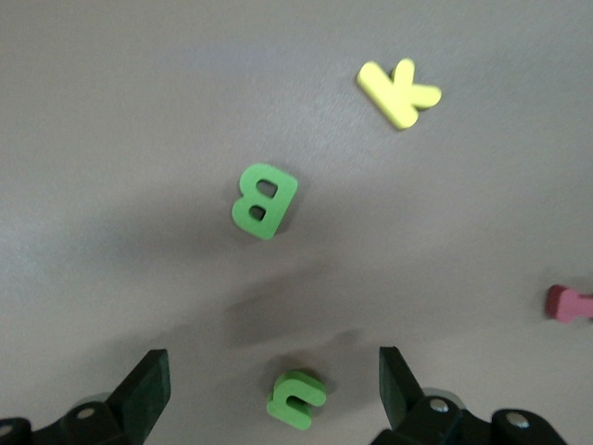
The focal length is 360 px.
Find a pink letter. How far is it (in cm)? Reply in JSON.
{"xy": [567, 302], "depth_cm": 17.0}
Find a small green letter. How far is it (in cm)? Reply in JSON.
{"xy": [296, 399], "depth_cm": 18.0}
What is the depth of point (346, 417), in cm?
18.2
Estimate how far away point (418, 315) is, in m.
0.175
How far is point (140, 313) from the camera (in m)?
0.171
